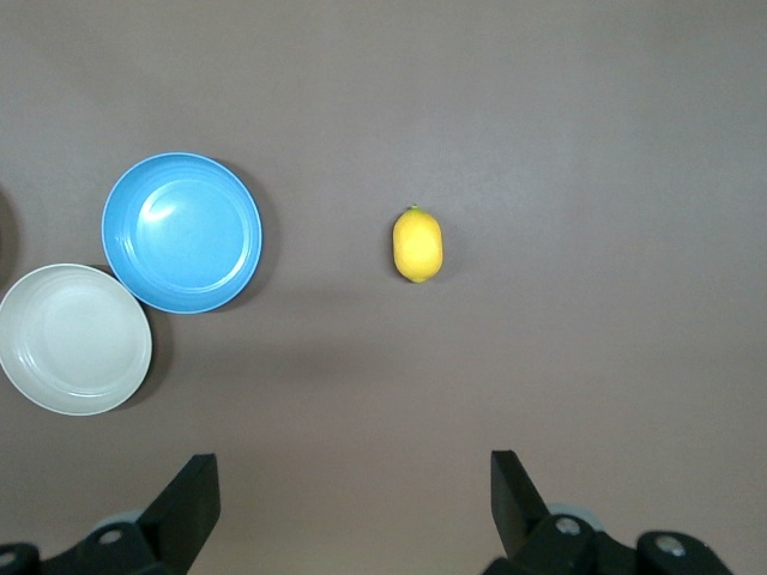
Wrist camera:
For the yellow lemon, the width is 2 in.
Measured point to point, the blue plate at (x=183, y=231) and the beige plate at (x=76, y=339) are 8 in apart.
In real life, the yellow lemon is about 4 in long.
